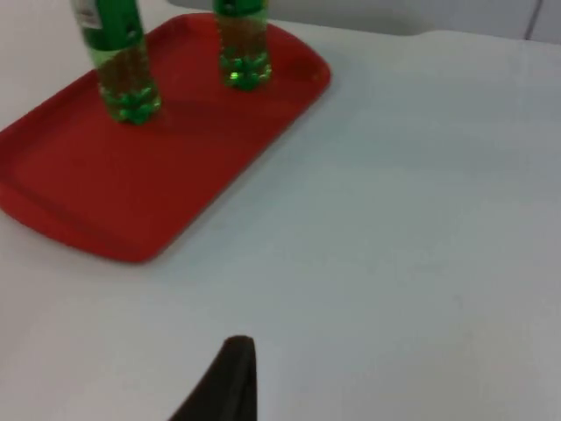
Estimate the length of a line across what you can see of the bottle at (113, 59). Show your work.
Actual size ≈ 5.3 cm
Edges: (95, 65), (145, 51)
Size in pixels = √((145 − 95)² + (65 − 51)²) = 52 px
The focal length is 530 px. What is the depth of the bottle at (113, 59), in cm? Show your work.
Depth = focal length × actual size / size in pixels = 530 × 5.3 / 52 = 54.0 cm
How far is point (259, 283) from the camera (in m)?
0.468
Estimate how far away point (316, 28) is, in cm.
73.4
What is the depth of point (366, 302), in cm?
45.3
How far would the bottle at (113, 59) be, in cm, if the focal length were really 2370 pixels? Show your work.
Depth = focal length × actual size / size in pixels = 2370 × 5.3 / 52 = 241.6 cm
